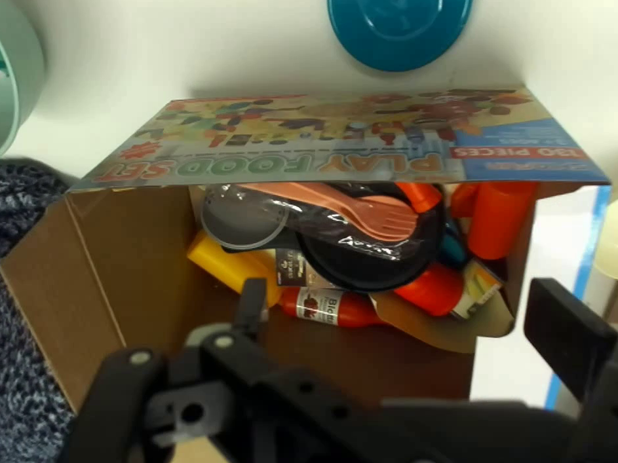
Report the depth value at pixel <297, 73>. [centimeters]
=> 38.6 cm.
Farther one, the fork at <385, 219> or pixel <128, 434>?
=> The fork at <385, 219>.
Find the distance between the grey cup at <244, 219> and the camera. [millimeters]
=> 393 mm.
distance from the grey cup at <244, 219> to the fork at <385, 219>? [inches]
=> 4.5 in.
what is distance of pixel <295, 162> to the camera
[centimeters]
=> 26.2 cm.
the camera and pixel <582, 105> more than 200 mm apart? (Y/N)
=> Y.
